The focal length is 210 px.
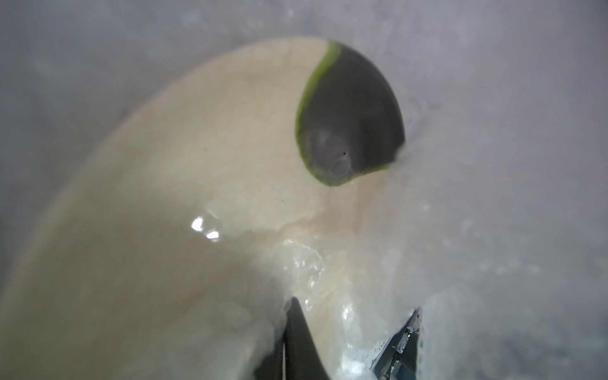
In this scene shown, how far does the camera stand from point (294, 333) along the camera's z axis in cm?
7.2

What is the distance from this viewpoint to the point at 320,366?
61 millimetres

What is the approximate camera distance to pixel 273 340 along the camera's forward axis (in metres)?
0.071

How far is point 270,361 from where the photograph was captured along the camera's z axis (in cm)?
6.3

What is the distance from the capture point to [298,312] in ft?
0.268

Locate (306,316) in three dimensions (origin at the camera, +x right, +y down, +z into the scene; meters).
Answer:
(0.006, 0.055, 0.097)

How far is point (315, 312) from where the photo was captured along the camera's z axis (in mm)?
101

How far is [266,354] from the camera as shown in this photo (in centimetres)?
6.5

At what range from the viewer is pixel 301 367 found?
0.198ft

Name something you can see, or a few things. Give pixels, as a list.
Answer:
- round cream dinner plate [164, 213]
